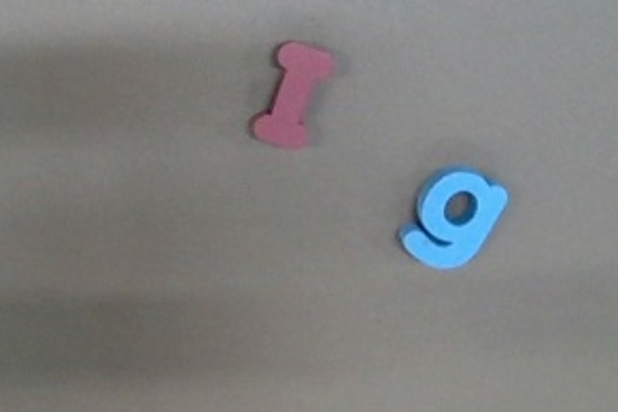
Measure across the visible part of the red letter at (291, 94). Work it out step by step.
Actual size ≈ 3.2 cm
Edges: (274, 144), (310, 44)
Apparent size = √((310 − 274)² + (144 − 44)²) = 106 px
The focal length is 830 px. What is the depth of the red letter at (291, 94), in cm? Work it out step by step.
Distance from the camera = focal length × actual size ÷ apparent size = 830 × 3.2 ÷ 106 = 25.1 cm
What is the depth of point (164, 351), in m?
0.282
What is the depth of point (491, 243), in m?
0.265
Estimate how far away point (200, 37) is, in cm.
25.4
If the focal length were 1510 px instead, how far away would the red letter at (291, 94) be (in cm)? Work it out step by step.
Distance from the camera = focal length × actual size ÷ apparent size = 1510 × 3.2 ÷ 106 = 45.6 cm
